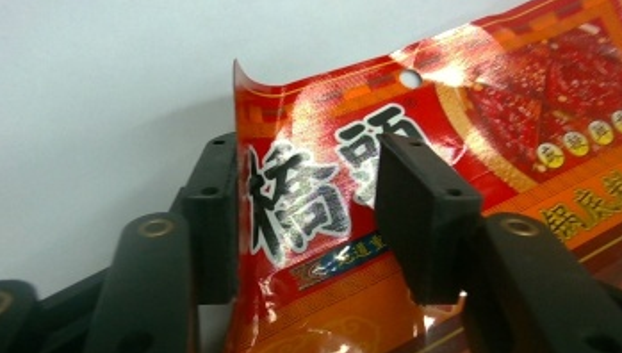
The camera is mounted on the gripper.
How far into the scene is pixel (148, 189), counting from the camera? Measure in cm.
9.9 centimeters

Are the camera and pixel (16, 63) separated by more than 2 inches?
yes

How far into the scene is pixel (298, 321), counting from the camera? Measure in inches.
3.4 inches

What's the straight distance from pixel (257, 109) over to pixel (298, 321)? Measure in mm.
60 millimeters

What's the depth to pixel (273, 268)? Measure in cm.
9.0 centimeters

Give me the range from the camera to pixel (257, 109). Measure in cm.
11.3 centimeters

